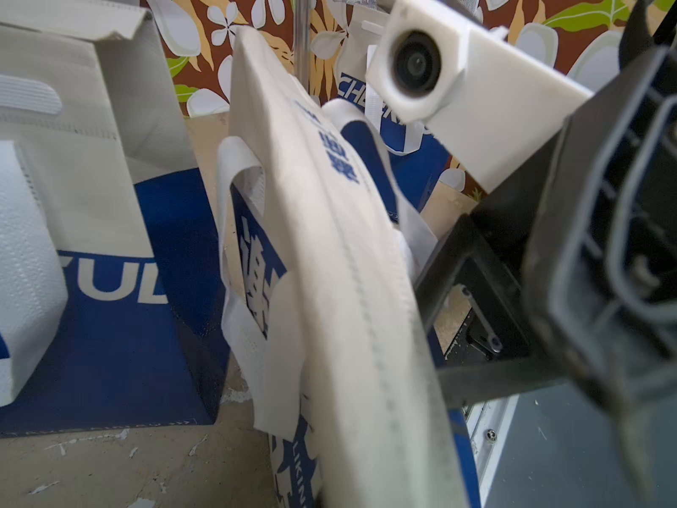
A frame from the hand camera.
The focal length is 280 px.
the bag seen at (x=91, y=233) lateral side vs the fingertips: Left
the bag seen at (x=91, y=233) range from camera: 129 mm
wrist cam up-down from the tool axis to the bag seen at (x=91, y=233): Up by 36 mm
